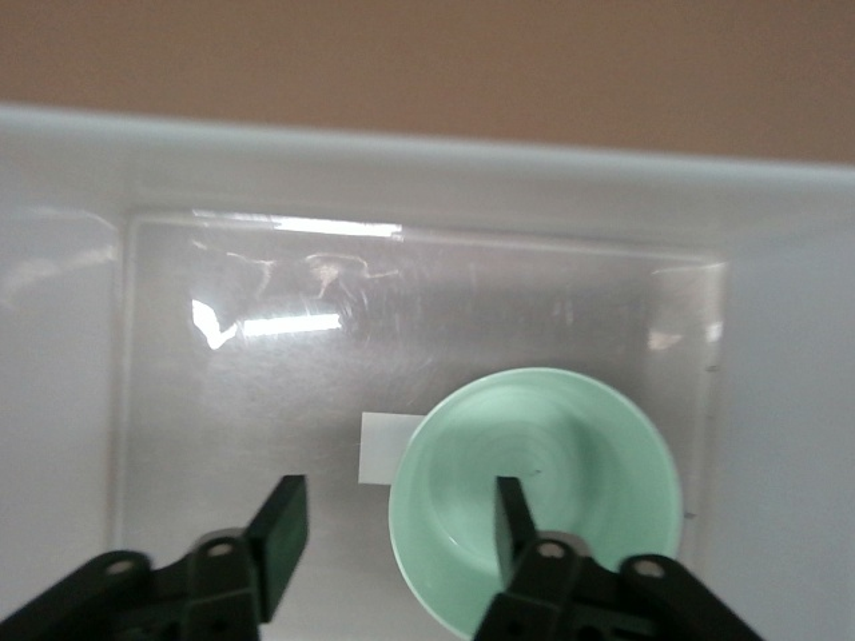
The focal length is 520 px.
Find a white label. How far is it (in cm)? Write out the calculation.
Pixel: (388, 446)
Endpoints: (387, 485), (392, 415)
Size in the image = sqrt((392 - 387)**2 + (485 - 415)**2) = 70 px
Physical size ~ 3.6 cm
Distance from the camera = focal length * physical size / size in the image = 520 * 3.6 / 70 = 26.7 cm
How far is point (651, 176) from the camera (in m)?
0.162
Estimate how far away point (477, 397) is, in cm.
25.5
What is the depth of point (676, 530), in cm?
21.2
